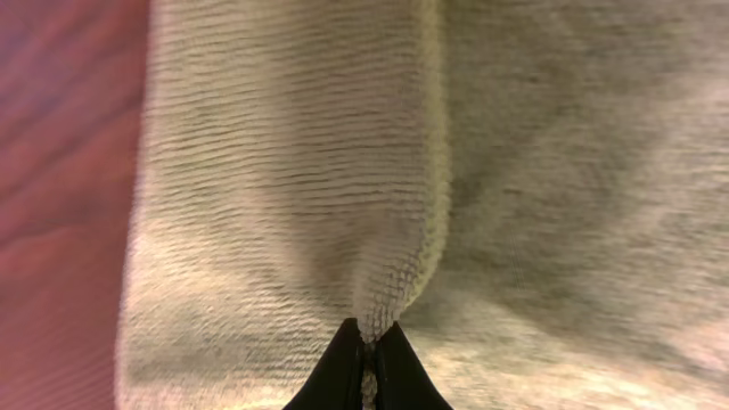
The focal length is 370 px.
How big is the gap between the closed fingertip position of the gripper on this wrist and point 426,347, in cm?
1.7

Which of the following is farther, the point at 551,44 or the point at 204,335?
the point at 204,335

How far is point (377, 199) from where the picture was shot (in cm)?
8.9

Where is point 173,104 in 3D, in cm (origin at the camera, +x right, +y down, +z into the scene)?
(-5.2, -2.7, 9.8)

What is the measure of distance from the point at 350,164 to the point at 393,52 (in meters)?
0.027

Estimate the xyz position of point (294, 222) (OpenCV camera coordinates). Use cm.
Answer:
(-1.9, 0.4, 9.6)

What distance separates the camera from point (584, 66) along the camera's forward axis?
0.237 feet

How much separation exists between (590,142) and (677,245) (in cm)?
2.9

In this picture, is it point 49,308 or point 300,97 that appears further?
point 49,308

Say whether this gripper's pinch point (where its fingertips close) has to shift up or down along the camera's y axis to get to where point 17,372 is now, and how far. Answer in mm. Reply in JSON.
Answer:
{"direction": "down", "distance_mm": 46}

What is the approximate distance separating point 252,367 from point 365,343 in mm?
51

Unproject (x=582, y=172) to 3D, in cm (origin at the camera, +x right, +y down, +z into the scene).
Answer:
(4.5, -0.7, 7.7)

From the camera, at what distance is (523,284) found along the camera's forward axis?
0.279ft

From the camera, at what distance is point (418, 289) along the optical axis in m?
0.091

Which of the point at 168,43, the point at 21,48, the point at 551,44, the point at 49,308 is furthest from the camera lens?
the point at 49,308

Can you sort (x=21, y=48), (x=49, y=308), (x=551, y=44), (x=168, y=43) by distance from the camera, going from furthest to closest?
(x=49, y=308), (x=21, y=48), (x=168, y=43), (x=551, y=44)

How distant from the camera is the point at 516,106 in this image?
0.077 metres

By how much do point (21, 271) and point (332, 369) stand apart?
0.534 feet

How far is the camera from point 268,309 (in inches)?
4.15

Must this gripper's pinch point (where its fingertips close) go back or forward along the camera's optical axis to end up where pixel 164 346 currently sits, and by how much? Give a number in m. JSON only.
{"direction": "forward", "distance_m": 0.025}

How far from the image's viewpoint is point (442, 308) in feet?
0.300

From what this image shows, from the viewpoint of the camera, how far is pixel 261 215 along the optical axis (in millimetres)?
98

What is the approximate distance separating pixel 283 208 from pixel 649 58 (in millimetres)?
85

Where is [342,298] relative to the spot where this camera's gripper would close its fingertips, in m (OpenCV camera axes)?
(-0.006, -0.009, 0.004)

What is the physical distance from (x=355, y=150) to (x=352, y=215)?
0.63 inches

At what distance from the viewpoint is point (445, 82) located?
3.14 inches

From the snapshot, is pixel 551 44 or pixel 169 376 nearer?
pixel 551 44
